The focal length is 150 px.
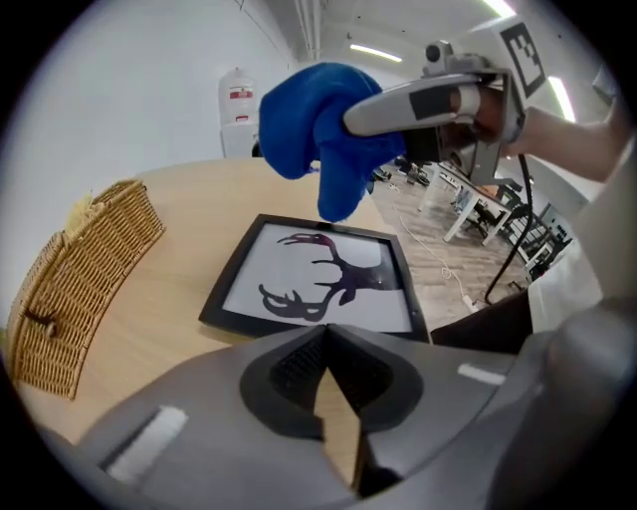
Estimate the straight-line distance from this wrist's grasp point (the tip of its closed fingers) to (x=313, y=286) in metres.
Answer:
0.042

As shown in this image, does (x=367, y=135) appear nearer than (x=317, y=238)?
Yes

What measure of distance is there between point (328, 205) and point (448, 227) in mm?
2491

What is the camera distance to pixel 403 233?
1.499 metres

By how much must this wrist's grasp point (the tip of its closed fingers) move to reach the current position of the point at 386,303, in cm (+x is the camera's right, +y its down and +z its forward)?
(5.9, -0.5, 2.7)

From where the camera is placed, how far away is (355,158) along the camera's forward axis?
0.111 metres

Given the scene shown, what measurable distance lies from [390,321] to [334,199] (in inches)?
4.90

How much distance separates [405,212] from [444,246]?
66.8 centimetres

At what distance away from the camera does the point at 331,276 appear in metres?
0.153

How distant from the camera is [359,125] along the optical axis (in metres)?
0.085

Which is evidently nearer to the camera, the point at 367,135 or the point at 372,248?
the point at 367,135

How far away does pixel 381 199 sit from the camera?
1965mm

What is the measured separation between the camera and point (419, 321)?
0.401 ft

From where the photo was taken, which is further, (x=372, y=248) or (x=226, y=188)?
(x=226, y=188)

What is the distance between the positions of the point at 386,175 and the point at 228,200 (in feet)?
9.990

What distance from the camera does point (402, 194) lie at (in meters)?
2.222

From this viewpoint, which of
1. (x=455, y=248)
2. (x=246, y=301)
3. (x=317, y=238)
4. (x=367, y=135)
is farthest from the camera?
(x=455, y=248)

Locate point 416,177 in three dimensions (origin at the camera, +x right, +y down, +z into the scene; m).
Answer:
(2.079, -1.647, 2.664)

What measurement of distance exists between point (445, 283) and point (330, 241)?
148.8 centimetres

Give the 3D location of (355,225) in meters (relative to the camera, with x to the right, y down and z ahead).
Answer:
(0.058, -0.046, 0.230)

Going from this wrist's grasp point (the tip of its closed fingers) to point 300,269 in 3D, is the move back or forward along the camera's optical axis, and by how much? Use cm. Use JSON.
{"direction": "forward", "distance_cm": 4.4}

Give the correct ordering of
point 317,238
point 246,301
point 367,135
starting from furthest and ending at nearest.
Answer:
point 317,238 → point 246,301 → point 367,135

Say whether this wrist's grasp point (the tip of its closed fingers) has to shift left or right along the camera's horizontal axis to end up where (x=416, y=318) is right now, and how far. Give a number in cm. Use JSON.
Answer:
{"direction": "right", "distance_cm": 8.7}

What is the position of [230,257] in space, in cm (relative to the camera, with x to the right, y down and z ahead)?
(-9.8, 0.3, 15.1)

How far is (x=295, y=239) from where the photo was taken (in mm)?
182

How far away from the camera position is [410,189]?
8.088 ft
